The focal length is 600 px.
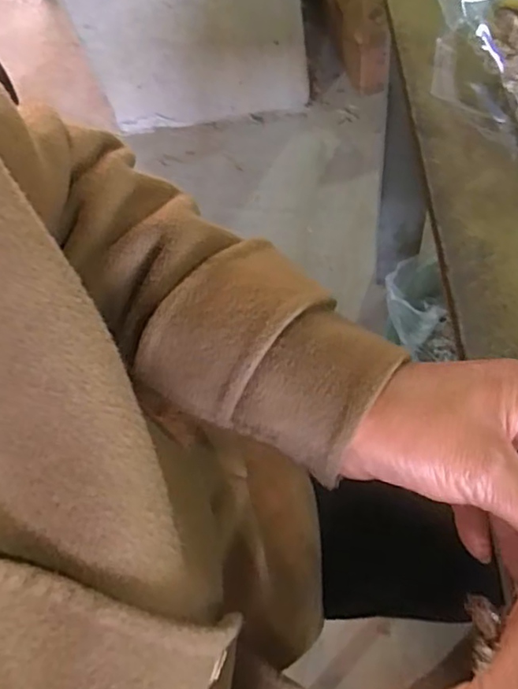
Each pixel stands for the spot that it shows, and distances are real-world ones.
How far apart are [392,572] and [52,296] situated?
1.416ft

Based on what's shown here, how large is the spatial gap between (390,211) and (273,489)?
574 mm

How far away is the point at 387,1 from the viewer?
49.6cm

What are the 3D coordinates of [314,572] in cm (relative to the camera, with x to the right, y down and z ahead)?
(4.2, 15.7, 43.5)

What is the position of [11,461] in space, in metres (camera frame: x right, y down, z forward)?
(-0.076, 0.036, 0.206)

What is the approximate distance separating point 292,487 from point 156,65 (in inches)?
41.48

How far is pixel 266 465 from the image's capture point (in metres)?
0.483

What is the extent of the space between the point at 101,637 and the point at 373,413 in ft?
0.392

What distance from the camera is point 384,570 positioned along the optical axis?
1.740 feet

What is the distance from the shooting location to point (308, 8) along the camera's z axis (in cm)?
139.0

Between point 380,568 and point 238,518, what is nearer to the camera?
point 238,518

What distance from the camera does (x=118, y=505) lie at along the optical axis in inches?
8.41

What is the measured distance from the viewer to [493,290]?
37.5 centimetres

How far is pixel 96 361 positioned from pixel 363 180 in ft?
3.716

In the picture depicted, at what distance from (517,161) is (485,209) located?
0.156 ft

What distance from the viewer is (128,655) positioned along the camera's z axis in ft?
0.695

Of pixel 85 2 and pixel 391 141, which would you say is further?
pixel 85 2

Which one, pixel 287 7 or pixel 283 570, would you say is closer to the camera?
pixel 283 570

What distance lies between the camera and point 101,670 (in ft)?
0.694

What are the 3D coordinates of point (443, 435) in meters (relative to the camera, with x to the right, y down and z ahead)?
(0.074, 0.036, 0.234)

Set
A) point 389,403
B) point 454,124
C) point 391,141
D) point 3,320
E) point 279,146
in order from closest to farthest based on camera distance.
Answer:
point 3,320, point 389,403, point 454,124, point 391,141, point 279,146

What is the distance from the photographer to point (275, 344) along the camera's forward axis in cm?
25.4

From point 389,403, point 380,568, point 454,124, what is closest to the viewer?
point 389,403
